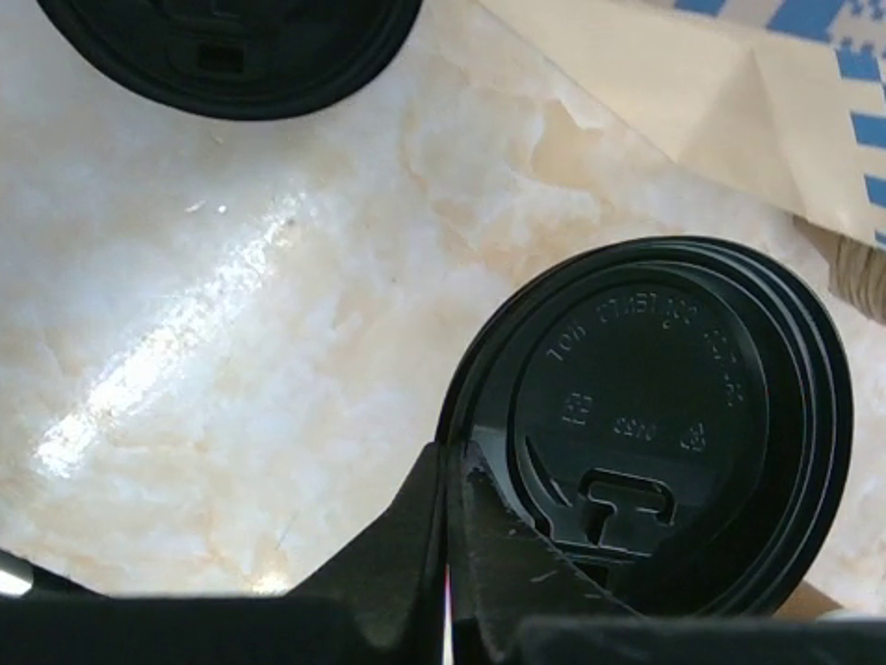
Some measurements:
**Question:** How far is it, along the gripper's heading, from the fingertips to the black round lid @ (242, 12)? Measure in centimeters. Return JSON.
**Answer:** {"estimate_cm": 10.2}

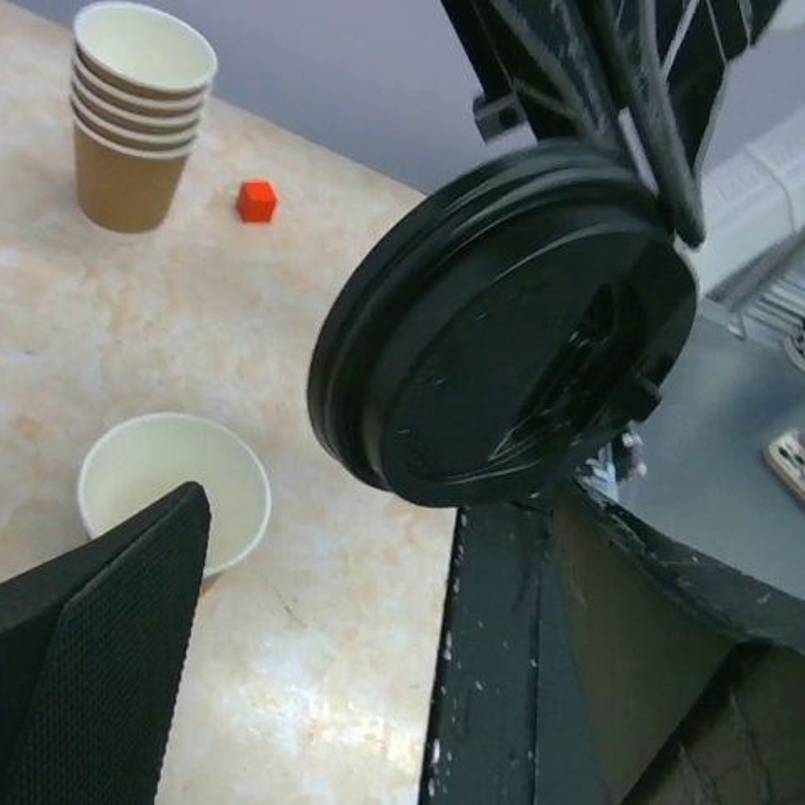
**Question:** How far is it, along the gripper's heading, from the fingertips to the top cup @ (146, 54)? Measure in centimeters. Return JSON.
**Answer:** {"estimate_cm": 38.0}

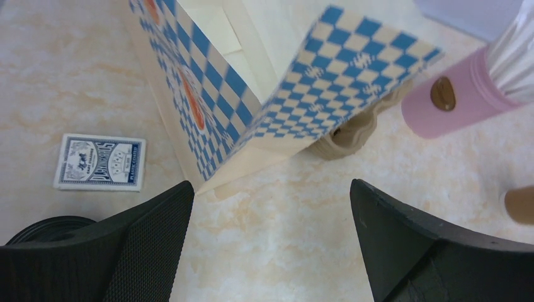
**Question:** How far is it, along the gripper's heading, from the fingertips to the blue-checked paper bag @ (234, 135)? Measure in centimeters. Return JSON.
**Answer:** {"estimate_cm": 2.1}

